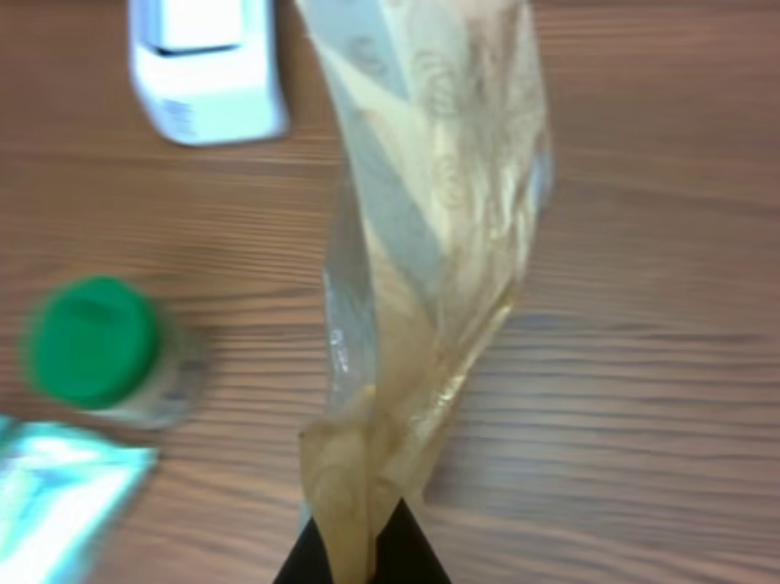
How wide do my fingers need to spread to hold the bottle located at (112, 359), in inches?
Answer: 2.4 inches.
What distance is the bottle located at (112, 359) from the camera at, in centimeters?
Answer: 26.7 centimeters.
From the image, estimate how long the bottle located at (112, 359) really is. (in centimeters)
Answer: 9.2 centimeters.
